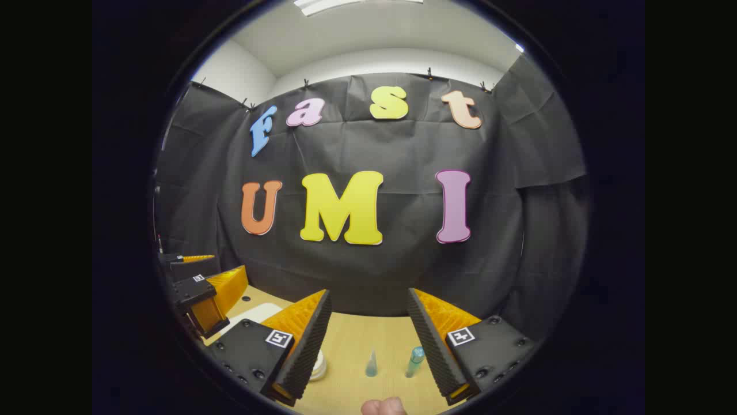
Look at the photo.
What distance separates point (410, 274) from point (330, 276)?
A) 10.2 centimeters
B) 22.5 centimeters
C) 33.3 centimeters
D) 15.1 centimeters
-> C
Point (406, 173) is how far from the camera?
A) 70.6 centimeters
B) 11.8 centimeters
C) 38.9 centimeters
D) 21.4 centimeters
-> A
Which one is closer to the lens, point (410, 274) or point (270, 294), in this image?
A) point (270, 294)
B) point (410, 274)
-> B
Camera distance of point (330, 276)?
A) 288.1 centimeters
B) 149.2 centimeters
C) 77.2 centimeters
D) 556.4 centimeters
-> C
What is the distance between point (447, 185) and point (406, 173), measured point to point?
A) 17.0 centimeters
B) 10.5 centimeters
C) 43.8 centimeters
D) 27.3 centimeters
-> A
